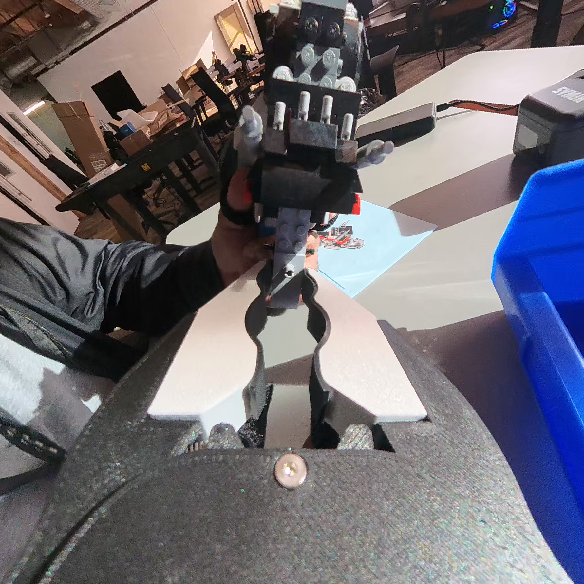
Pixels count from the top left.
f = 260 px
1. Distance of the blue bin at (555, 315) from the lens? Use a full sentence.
The distance from the camera to the blue bin at (555, 315) is 5.5 in.
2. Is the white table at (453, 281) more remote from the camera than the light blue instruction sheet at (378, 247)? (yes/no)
no
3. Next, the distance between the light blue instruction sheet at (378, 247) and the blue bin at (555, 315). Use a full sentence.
The straight-line distance between the light blue instruction sheet at (378, 247) and the blue bin at (555, 315) is 6.9 in.
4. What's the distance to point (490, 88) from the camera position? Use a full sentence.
The distance from the camera to point (490, 88) comes out to 16.5 in.
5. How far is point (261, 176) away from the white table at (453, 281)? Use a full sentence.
Measured point to point, point (261, 176) and the white table at (453, 281) are 8.0 in apart.
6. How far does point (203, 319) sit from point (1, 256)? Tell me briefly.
Straight-line distance, point (1, 256) to point (203, 319): 13.2 in.
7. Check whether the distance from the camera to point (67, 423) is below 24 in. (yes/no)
yes
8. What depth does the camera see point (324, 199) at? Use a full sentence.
The camera is separated from point (324, 199) by 4.1 in.
